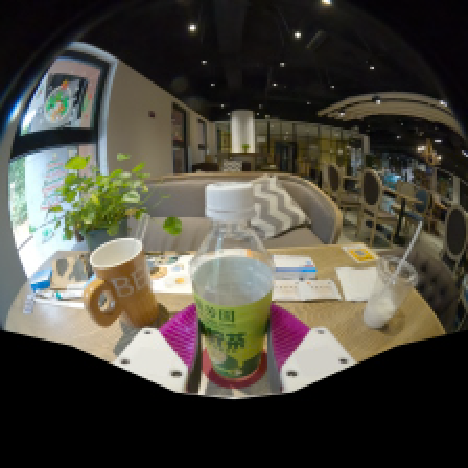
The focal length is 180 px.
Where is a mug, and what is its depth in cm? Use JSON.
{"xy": [120, 266], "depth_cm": 18.9}
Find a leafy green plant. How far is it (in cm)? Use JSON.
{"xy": [97, 201], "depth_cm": 29.1}
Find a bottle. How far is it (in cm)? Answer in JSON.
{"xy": [230, 272], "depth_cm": 9.1}
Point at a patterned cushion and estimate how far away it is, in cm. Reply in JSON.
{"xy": [276, 214], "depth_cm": 108.9}
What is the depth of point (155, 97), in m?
2.042
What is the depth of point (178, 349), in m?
0.079
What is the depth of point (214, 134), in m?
5.513
